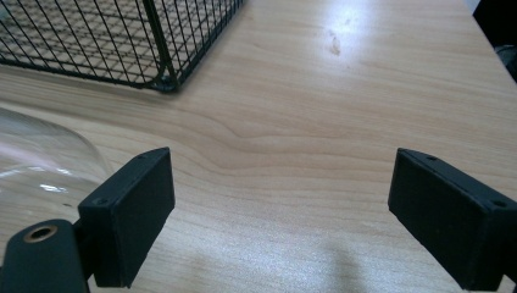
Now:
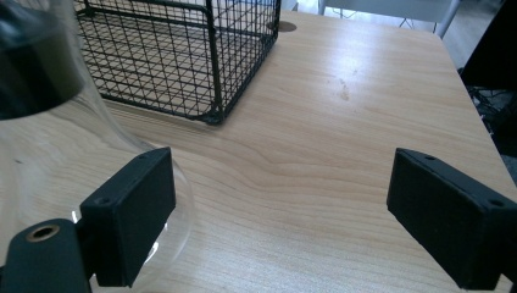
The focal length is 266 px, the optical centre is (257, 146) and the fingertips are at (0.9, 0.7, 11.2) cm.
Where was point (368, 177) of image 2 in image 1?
[367, 148]
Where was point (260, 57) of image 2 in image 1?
[228, 11]
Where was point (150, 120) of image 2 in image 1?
[88, 92]
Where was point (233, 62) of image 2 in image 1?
[186, 18]
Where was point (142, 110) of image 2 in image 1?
[76, 81]
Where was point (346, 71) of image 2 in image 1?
[337, 21]
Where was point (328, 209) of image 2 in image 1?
[314, 194]
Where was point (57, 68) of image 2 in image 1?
out of view
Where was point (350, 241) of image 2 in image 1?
[344, 237]
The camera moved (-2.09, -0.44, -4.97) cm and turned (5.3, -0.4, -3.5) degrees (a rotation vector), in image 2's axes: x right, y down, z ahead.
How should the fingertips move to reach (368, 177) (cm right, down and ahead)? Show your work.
In image 1: (367, 148)
Lens distortion: small
With the camera's turn undone = (367, 148) rotated by (-5.3, 0.4, 3.5) degrees = (369, 180)
Disparity in y = 180 − 177 = 3 px, too small to triangulate
Estimated depth ≈ 20.9 cm
Right of the camera = (x − centre x) × depth / focal length = (368 − 257) × 20.9 / 266 = 8.7 cm
Down from the camera = (y − centre y) × depth / focal length = (177 − 146) × 20.9 / 266 = 2.4 cm
From the fingertips = (right, down, depth) − fingertips = (8.7, 2.4, 20.9) − (0.9, 0.7, 11.2) = (7.8, 1.7, 9.7) cm
Would the fingertips close on that exact spot? no
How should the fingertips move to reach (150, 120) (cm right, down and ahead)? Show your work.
In image 1: (88, 92)
Lens distortion: small
With the camera's turn undone = (88, 92) rotated by (-5.3, 0.4, 3.5) degrees = (96, 107)
Disparity in x = 96 − 150 = -54 px
Pixels from centre = 96 − 257 = -161 px
Depth = (focal length × move right − pixels from centre × move ahead) / disparity = (266 × (-2.09) − (-161) × (-4.97)) / (-54) = (-555.94 − 800.17) / (-54) = -1356.11 / (-54) = 25.1 cm
Right of the camera = (x − centre x) × depth / focal length = (150 − 257) × 25.1 / 266 = -10.1 cm
Down from the camera = (y − centre y) × depth / focal length = (120 − 146) × 25.1 / 266 = -2.5 cm
From the fingertips = (right, down, depth) − fingertips = (-10.1, -2.5, 25.1) − (0.9, 0.7, 11.2) = (-11.0, -3.2, 13.9) cm
Would the fingertips close on that exact spot? no
